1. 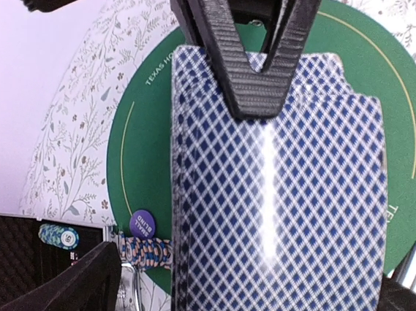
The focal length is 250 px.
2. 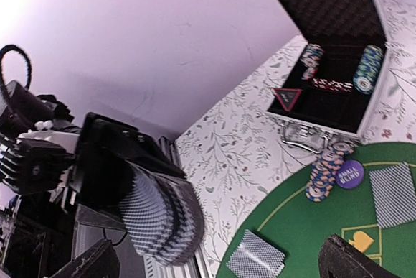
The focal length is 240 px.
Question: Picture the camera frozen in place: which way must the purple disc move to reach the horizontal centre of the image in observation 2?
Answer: Left

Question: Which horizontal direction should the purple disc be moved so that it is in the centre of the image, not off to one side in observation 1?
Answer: Right

